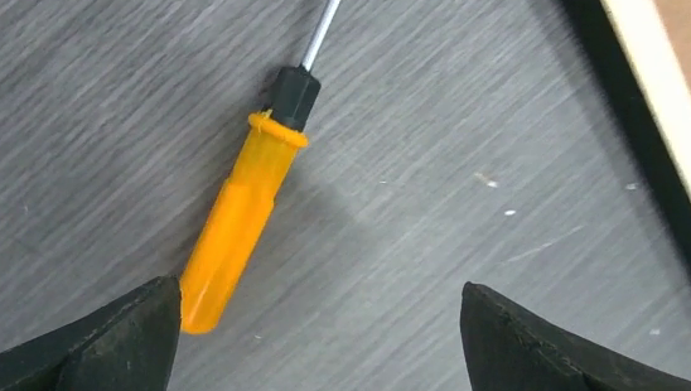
1. What's the depth to the spot at pixel x=425, y=125? Tell me briefly.
Looks like 7.5 inches.
2. Straight-line distance, the spot at pixel x=235, y=246 to the spot at pixel x=133, y=318? Answer in a sentence.
That's roughly 2.4 inches.
3. Give me the range from the camera to the spot at pixel x=187, y=367. Tell me briefly.
About 7.3 inches from the camera.
4. In this image, is the spot at pixel x=245, y=221 over 3 inches away from the camera? Yes or no?
Yes
5. Tell me if the spot at pixel x=235, y=246 is beyond 5 inches from the camera. Yes or no?
Yes
